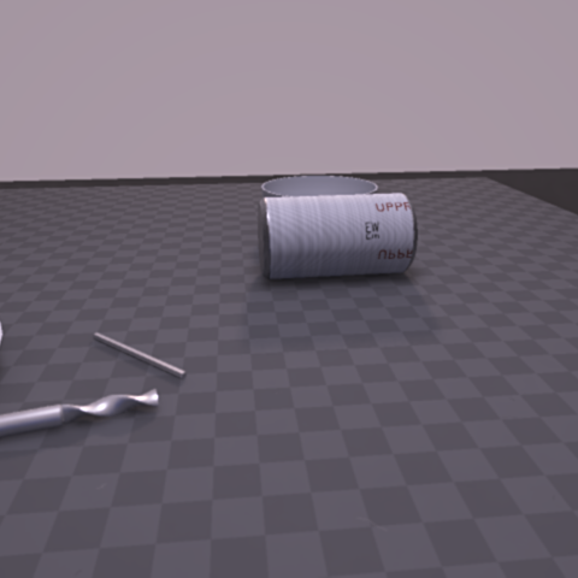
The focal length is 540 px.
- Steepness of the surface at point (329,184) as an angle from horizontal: 82°
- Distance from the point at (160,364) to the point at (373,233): 20 cm
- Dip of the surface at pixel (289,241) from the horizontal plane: 78°
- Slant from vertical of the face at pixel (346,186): 8°
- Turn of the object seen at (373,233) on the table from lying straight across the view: 8°
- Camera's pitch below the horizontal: 22°
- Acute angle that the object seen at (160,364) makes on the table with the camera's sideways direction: 37°
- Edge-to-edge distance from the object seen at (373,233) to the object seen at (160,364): 13 cm
